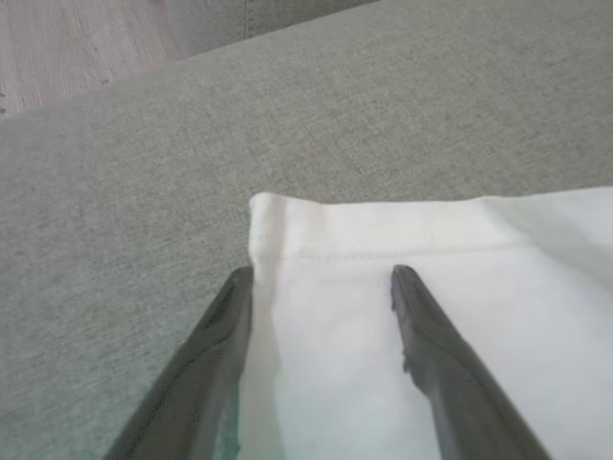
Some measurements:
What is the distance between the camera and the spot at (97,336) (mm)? 101 mm
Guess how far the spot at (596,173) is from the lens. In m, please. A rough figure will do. 0.11 m
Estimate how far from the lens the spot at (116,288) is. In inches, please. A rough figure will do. 4 in
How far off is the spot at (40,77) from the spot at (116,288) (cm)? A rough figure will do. 67 cm
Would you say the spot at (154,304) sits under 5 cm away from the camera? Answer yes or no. no
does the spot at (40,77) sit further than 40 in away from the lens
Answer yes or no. no
